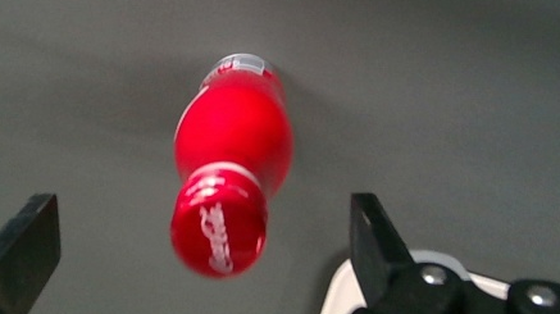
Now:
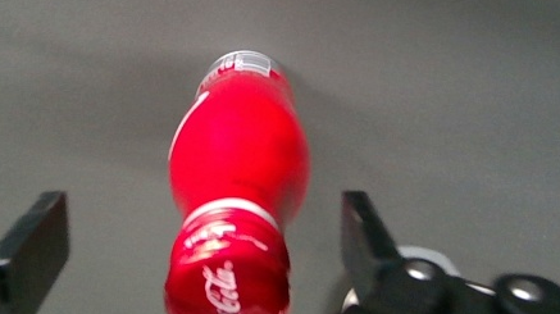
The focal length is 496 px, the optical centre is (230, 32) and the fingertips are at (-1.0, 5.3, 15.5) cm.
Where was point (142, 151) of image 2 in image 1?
[150, 143]
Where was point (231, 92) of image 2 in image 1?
[228, 87]
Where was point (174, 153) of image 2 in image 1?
[179, 133]
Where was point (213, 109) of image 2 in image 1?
[212, 98]
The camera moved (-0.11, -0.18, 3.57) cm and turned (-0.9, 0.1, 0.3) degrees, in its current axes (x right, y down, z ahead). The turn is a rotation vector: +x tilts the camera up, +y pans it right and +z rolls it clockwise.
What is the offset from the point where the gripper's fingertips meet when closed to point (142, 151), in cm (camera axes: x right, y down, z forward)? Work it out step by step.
In image 1: (150, 143)
Lens distortion: small
Without the rotation = (150, 143) rotated by (0.9, -0.1, -0.3) degrees = (150, 135)
Shift in y = 135 - 151 = -16 px
Pixels from centre = 135 - 32 = 103 px
Depth = (focal length * move down - pixels from centre * move ahead) / shift = (496 * (-0.18) - 103 * 3.57) / (-16) = (-89.28 - 367.71) / (-16) = -456.99 / (-16) = 28.6 cm
Right of the camera = (x - centre x) * depth / focal length = (142 - 230) * 28.6 / 496 = -5.1 cm
Down from the camera = (y - centre y) * depth / focal length = (151 - 32) * 28.6 / 496 = 6.9 cm
Offset = (right, down, depth) - fingertips = (-5.1, 6.9, 28.6) - (-1.0, 5.3, 15.5) = (-4.1, 1.6, 13.1) cm
Between the fingers? no
